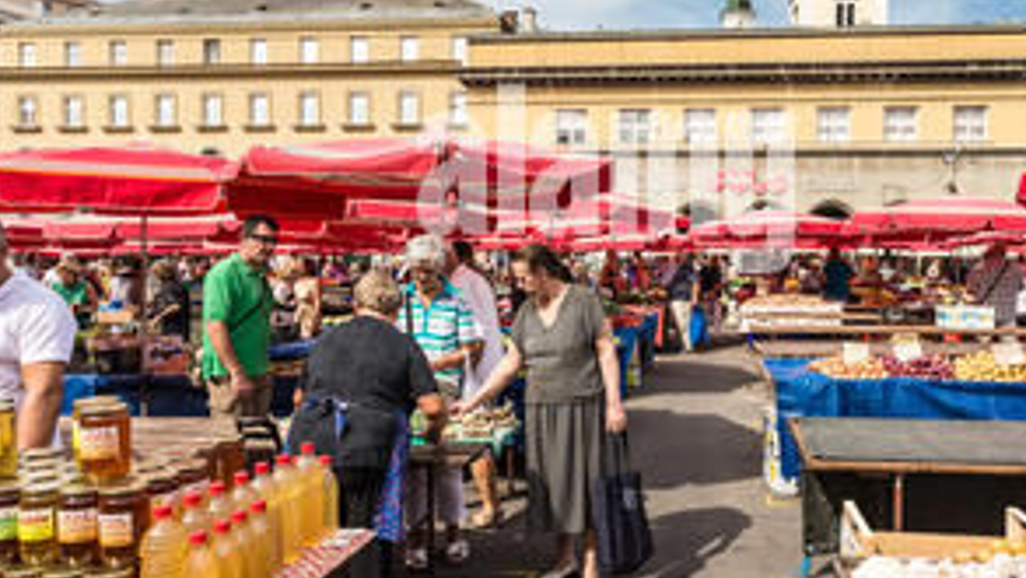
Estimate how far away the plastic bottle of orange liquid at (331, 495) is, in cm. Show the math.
Endpoints: (329, 458), (331, 533)
Real size ≈ 32.4 cm
Size in the image = √((331 − 329)² + (533 − 458)²) = 75 px
Focal length ≈ 790 px
Distance from the camera = focal length × real size / size in the image = 790 × 32.4 / 75 = 341.3 cm
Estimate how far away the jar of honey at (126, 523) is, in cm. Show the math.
Endpoints: (123, 486), (121, 568)
Real size ≈ 24.1 cm
Size in the image = √((123 − 121)² + (568 − 486)²) = 82 px
Distance from the camera = focal length × real size / size in the image = 790 × 24.1 / 82 = 232.2 cm
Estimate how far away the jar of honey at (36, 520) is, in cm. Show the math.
Endpoints: (37, 484), (36, 567)
Real size ≈ 24.4 cm
Size in the image = √((37 − 36)² + (567 − 484)²) = 83 px
Distance from the camera = focal length × real size / size in the image = 790 × 24.4 / 83 = 232.2 cm
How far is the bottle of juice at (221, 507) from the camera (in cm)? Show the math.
Endpoints: (219, 480), (221, 528)
Real size ≈ 16.2 cm
Size in the image = √((221 − 219)² + (528 − 480)²) = 48 px
Distance from the camera = focal length × real size / size in the image = 790 × 16.2 / 48 = 266.6 cm
